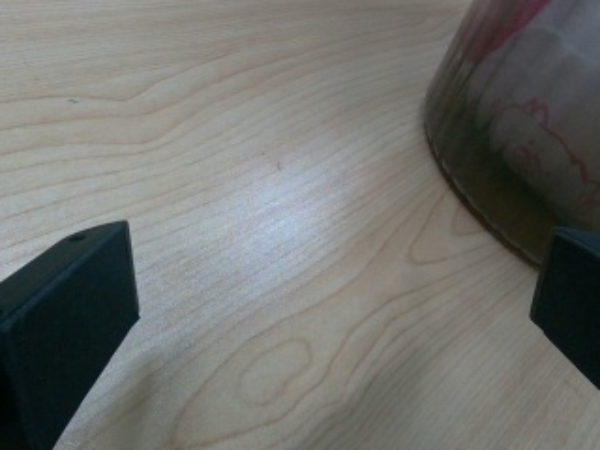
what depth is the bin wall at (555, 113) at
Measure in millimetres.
136 mm
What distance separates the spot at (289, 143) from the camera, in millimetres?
172 mm
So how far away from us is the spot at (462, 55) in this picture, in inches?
6.7 in
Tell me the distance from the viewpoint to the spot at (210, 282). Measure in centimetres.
12.5 cm
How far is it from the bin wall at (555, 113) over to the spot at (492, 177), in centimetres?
3.3 cm
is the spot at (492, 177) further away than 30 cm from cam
no
